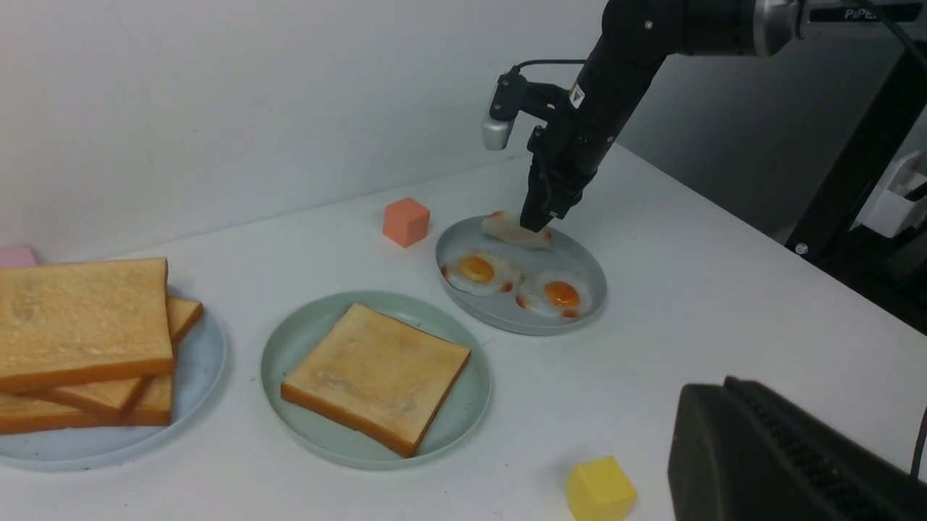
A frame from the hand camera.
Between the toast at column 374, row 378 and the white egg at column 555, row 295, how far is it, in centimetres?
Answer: 23.7 centimetres
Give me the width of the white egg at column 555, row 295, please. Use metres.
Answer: 0.081 metres
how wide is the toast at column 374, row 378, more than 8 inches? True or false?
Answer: false
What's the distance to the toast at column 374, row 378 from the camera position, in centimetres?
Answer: 54.2 centimetres
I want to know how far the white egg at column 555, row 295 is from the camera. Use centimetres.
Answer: 69.5 centimetres
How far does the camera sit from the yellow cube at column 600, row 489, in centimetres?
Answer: 47.9 centimetres
